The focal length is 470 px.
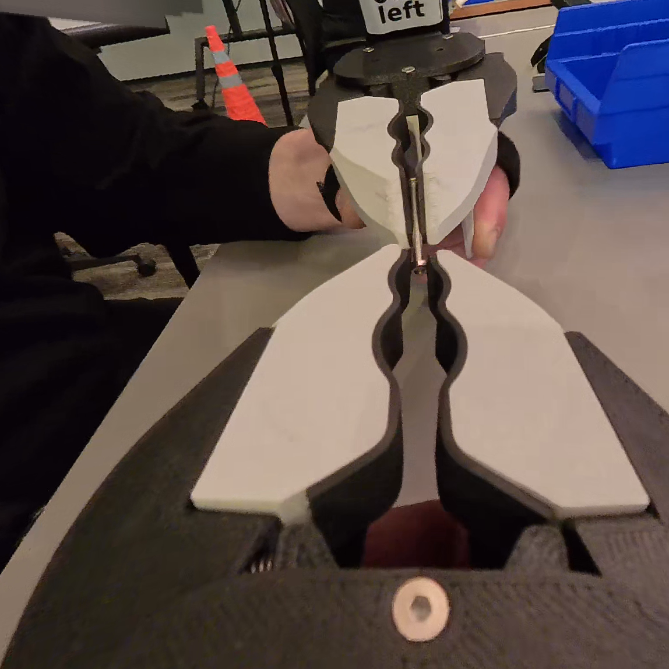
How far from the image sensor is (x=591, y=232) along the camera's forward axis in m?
0.30

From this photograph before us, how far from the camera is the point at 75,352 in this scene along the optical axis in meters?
0.33

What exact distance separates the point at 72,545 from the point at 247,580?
26 mm

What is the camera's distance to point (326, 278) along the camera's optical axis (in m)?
0.34

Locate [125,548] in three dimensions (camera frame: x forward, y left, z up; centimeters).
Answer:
(6.9, 2.5, -2.6)

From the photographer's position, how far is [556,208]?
0.33m

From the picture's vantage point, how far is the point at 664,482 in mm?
63

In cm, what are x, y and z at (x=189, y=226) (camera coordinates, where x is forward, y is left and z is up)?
(41.0, 11.4, 9.4)

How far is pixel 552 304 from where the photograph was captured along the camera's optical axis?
259 mm

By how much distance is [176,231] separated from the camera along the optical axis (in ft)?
1.37

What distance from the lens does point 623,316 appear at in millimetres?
237

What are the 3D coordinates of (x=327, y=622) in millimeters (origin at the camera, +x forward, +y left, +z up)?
(54, 0, -29)

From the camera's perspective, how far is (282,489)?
0.235ft
